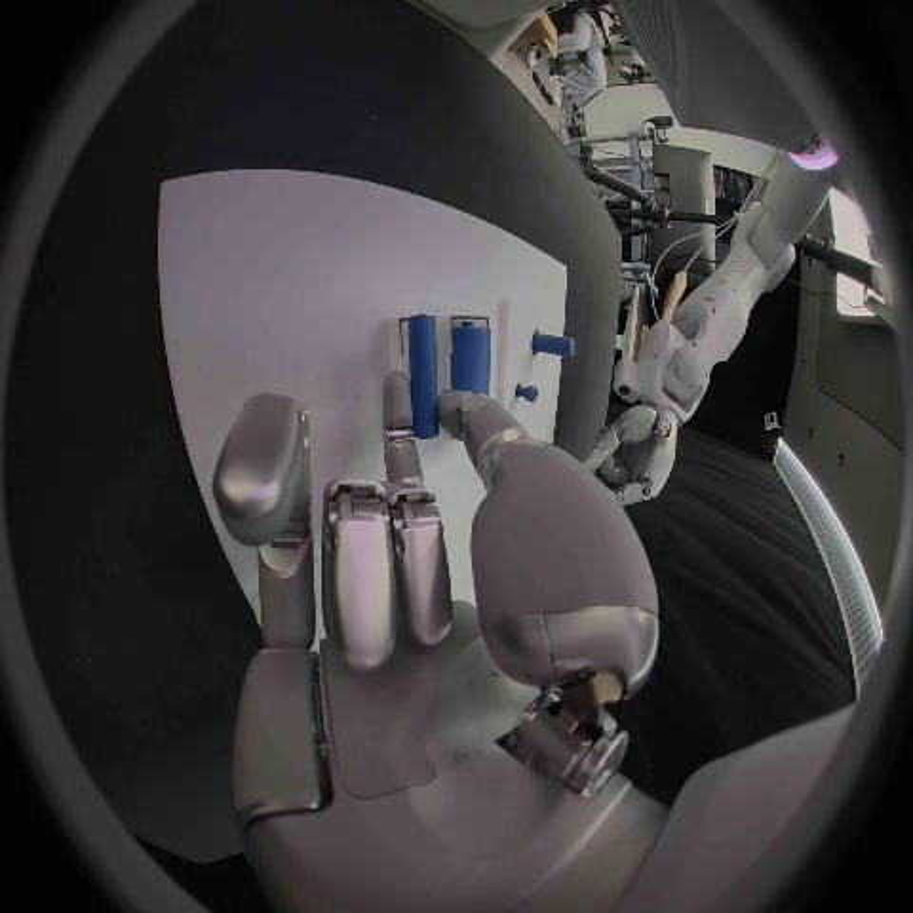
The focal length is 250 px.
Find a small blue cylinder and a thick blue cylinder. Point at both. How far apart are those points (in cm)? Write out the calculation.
Small blue cylinder: pixel (470, 360), depth ≈ 15.7 cm
Thick blue cylinder: pixel (565, 347), depth ≈ 22.4 cm
Gap across the image ≈ 10.5 cm
Depth gap = 22.4 - 15.7 = 6.7 cm
Total distance = √(gap across the image² + depth gap²) = √(10.5² + 6.7²) = 12.5 cm
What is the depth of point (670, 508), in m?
0.918
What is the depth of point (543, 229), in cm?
23.9
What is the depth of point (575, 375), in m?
0.397
